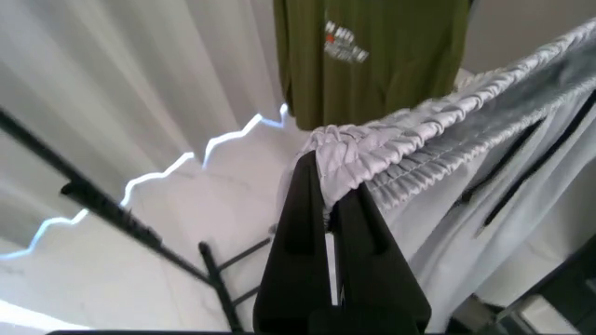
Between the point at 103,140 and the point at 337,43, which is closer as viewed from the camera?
the point at 337,43

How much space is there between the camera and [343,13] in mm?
522

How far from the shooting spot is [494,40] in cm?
141.7

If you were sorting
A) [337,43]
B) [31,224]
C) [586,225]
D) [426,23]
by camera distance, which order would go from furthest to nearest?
[31,224]
[586,225]
[337,43]
[426,23]

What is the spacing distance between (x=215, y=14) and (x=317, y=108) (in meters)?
0.605

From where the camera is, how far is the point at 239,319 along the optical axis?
3.349ft

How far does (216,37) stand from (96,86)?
0.443 m

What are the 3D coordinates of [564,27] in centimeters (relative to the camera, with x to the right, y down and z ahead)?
(104.8, -55.1, 117.1)

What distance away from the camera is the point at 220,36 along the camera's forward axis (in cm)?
112.0

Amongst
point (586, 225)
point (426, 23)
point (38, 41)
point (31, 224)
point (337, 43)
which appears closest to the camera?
point (426, 23)

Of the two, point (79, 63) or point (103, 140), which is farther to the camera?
point (103, 140)

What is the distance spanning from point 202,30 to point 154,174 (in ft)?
2.290

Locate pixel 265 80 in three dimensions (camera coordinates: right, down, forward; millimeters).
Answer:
(-127, -378, 1303)

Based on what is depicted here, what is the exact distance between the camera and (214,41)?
111.8 cm

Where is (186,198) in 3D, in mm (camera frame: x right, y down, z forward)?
(-476, 132, 1328)

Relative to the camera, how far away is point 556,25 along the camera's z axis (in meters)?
1.194

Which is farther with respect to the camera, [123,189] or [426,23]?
[123,189]

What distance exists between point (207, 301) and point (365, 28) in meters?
0.994

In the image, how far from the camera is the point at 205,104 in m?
1.310

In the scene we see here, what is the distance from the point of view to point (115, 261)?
119.0 cm

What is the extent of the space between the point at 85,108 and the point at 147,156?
1.083 feet

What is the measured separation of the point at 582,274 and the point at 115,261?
1389mm

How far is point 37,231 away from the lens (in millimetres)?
1279
